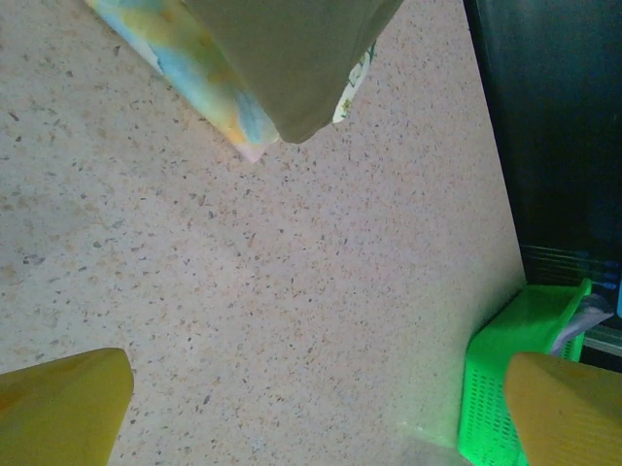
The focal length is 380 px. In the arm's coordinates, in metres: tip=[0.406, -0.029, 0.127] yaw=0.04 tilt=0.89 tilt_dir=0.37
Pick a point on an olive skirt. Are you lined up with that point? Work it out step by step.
Olive skirt: at (292, 57)
Where the gripper would land if lowered vertically: (122, 272)
Offset right in the image ~ 0.035 m
Offset up in the image ~ 0.084 m
Image right, in the arm's axes = (cos(yaw), sin(yaw)) = (cos(0.04), sin(0.04)) = (0.999, 0.040)
Image up, in the arm's axes = (-sin(yaw), cos(yaw)) = (-0.040, 0.999)
Move = offset right * image right + offset up * image up = 0.035 * (0.999, 0.040) + 0.084 * (-0.040, 0.999) = (0.032, 0.085) m
Goal = tip + move = (0.406, -0.029) + (0.032, 0.085) = (0.438, 0.056) m
Length of the move = sqrt(0.032**2 + 0.085**2) = 0.091 m
Lined up (within 0.02 m)? 0.091 >= 0.02, so no
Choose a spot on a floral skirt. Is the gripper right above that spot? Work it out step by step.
Floral skirt: at (195, 68)
Where the gripper would land if lowered vertically: (122, 272)
Offset right in the image ~ 0.029 m
Offset up in the image ~ 0.086 m
Image right, in the arm's axes = (cos(yaw), sin(yaw)) = (cos(0.04), sin(0.04)) = (0.999, 0.040)
Image up, in the arm's axes = (-sin(yaw), cos(yaw)) = (-0.040, 0.999)
Move = offset right * image right + offset up * image up = 0.029 * (0.999, 0.040) + 0.086 * (-0.040, 0.999) = (0.026, 0.087) m
Goal = tip + move = (0.406, -0.029) + (0.026, 0.087) = (0.432, 0.058) m
Length of the move = sqrt(0.026**2 + 0.087**2) = 0.091 m
Lined up (within 0.02 m)? 0.091 >= 0.02, so no
